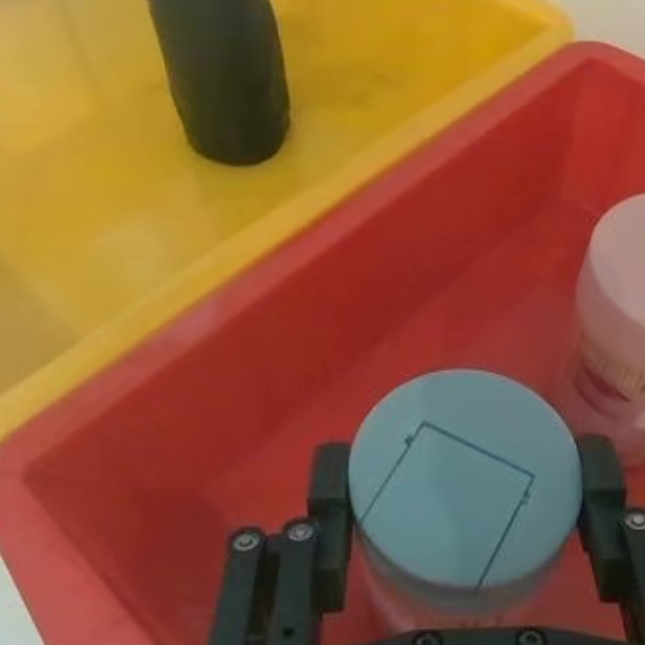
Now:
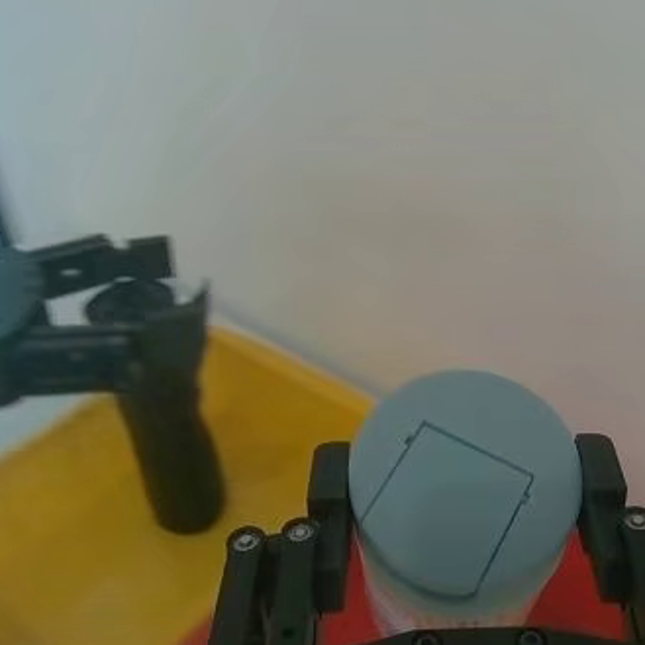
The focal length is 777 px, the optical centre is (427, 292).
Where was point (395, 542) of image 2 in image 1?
moved
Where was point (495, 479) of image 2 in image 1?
moved
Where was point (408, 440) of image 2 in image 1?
moved
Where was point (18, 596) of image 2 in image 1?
out of view
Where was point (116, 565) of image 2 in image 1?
[130, 193]
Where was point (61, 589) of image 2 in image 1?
[52, 215]
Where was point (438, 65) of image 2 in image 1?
out of view
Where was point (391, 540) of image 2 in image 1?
moved
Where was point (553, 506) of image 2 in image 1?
moved
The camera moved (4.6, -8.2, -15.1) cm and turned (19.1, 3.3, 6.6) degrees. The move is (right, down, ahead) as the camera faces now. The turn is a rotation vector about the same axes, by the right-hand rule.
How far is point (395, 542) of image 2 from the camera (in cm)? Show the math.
In image 1: it moved, so can't triangulate
Estimated depth ≈ 15.1 cm
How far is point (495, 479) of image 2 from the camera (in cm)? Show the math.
In image 1: it moved, so can't triangulate
Estimated depth ≈ 15.7 cm
